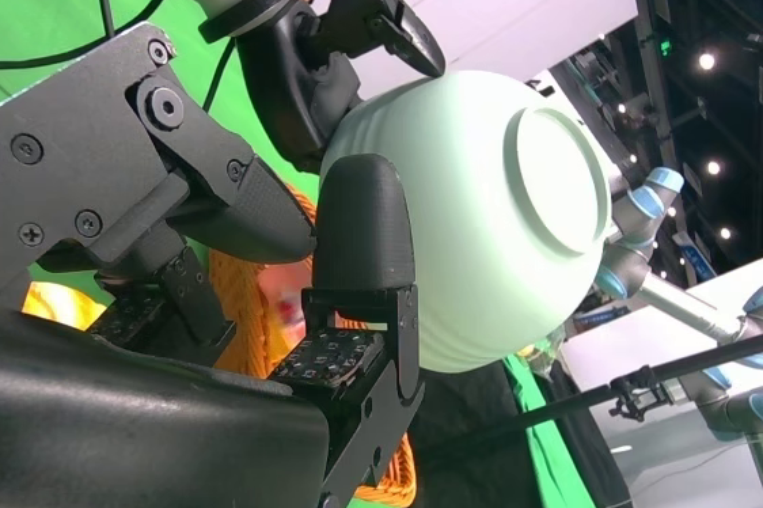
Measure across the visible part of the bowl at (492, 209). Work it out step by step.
Actual size ≈ 16.1 cm
Opposite edges: (419, 82), (549, 330)
Size in the image = √((549 − 419)² + (330 − 82)²) = 280 px
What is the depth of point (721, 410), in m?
1.24
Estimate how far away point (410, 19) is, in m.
0.29
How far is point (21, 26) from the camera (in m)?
0.43
